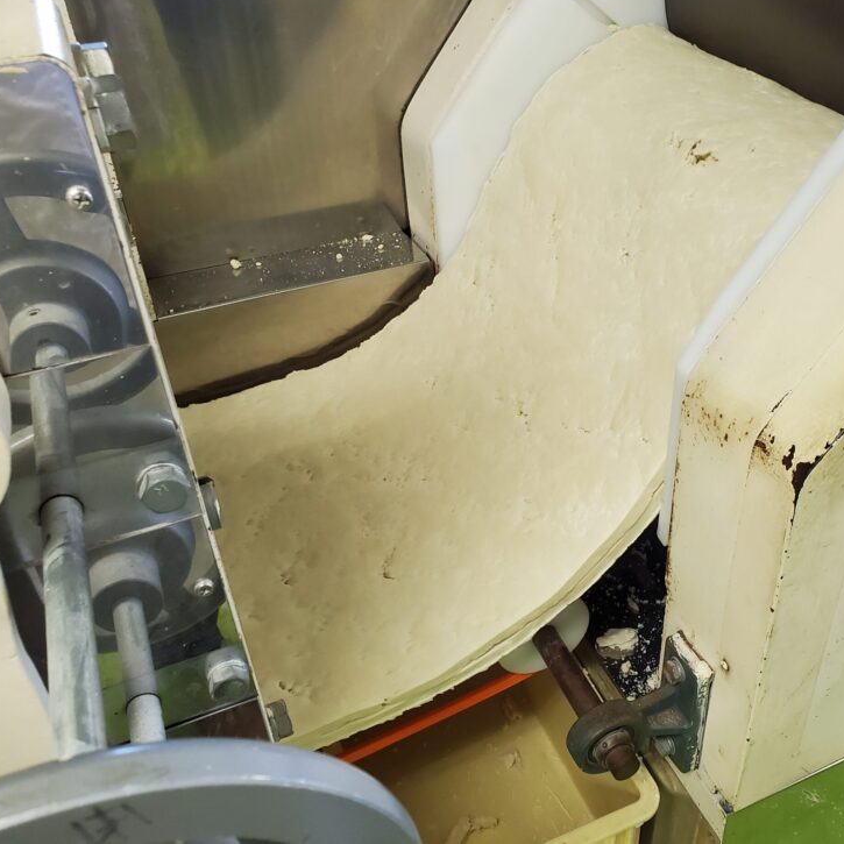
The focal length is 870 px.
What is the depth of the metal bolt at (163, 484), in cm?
39.5
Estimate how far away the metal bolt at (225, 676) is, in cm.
47.4
